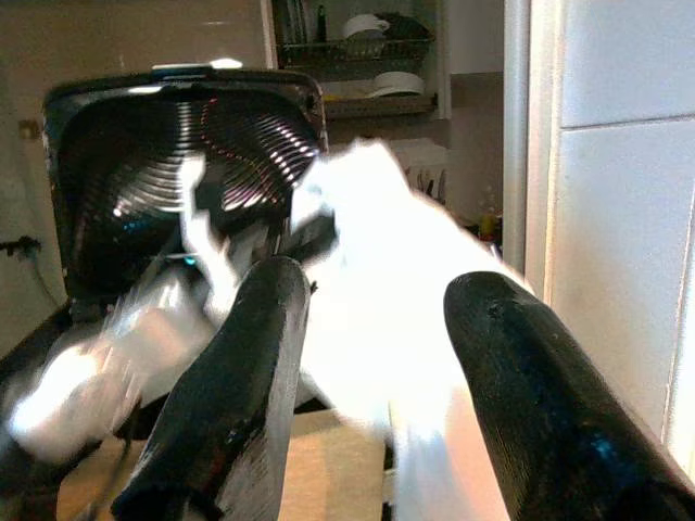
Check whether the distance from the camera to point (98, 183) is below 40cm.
No.

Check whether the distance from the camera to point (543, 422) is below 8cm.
Yes.

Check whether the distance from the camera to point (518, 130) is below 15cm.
No.

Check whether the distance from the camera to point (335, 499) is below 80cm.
Yes.

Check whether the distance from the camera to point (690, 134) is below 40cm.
Yes.

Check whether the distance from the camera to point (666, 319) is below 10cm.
No.

